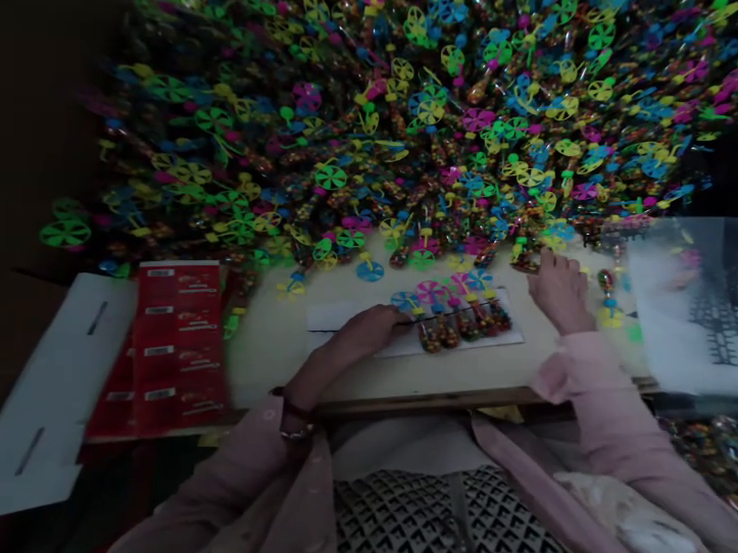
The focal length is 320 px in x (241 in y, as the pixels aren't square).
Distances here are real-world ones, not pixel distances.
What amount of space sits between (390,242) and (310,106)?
0.905ft

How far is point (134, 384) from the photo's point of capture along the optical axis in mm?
420

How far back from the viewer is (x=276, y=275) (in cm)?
51.0

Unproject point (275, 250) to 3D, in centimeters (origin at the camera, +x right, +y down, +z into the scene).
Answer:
(-14.2, -5.3, 53.2)

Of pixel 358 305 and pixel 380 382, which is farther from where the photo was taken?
pixel 358 305

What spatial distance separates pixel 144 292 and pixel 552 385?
55.8 cm

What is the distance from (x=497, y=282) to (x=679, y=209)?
0.41m

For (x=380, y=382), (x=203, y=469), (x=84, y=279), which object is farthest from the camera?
(x=84, y=279)

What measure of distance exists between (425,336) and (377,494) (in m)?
0.23

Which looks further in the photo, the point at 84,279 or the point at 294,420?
the point at 84,279

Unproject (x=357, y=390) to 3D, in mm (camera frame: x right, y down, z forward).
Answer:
(-11, 184, 402)

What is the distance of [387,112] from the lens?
51.4 cm

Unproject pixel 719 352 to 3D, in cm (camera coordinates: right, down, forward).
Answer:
(57.8, 16.7, 45.8)

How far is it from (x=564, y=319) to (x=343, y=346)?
27.6 centimetres

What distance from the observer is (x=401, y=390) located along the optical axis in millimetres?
431

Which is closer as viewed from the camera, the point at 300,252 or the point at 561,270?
the point at 561,270

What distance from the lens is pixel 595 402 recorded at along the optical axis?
0.34 m

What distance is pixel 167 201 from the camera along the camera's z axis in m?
0.50

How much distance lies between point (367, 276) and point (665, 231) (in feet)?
1.76

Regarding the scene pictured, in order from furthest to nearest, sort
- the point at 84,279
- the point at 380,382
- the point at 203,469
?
the point at 84,279 → the point at 380,382 → the point at 203,469

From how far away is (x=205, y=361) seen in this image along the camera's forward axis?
1.467 feet

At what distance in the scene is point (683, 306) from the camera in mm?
484

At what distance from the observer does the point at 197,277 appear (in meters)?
0.47
